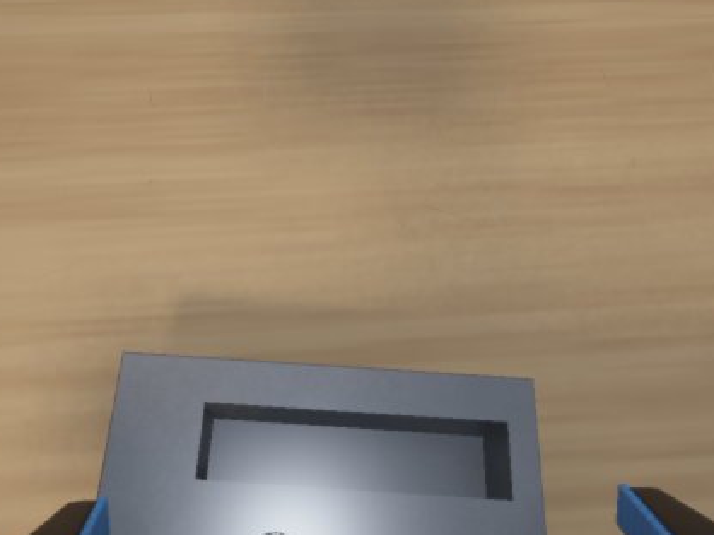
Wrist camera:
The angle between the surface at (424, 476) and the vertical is 90°.
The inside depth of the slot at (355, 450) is 2.0 centimetres.
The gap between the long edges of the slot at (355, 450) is 1.5 centimetres.
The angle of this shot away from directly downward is 23°.
